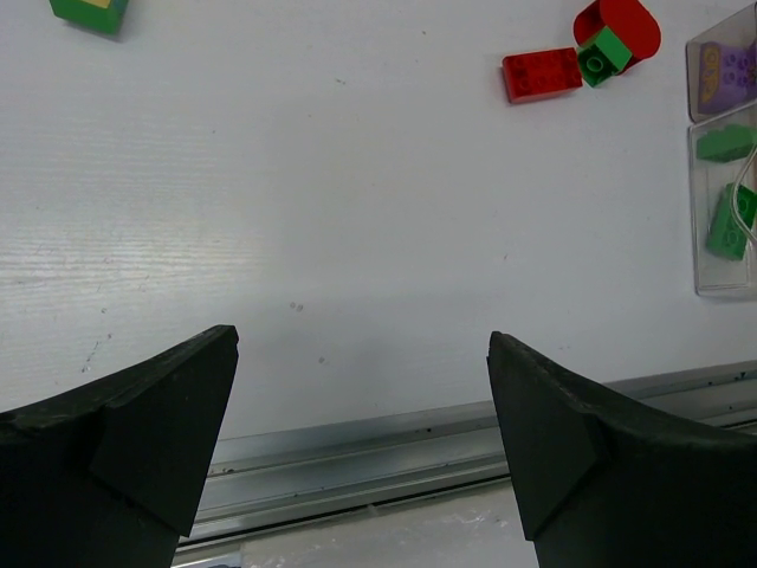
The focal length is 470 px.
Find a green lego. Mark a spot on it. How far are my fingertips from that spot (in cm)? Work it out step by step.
Where the fingertips would meet: at (359, 340), depth ~ 14.9 cm
Green lego: at (603, 56), depth ~ 36.0 cm
Ahead = object depth - fingertip depth = 36.0 - 14.9 = 21.1 cm
Right of the fingertips ~ 18.2 cm
Down from the fingertips ~ -19.8 cm
Straight-line distance = sqrt(ahead**2 + right**2 + down**2) = sqrt(21.1**2 + 18.2**2 + (-19.8)**2) = 34.2 cm
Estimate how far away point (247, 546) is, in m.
0.301
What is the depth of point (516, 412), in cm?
11.7
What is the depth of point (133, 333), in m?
0.287
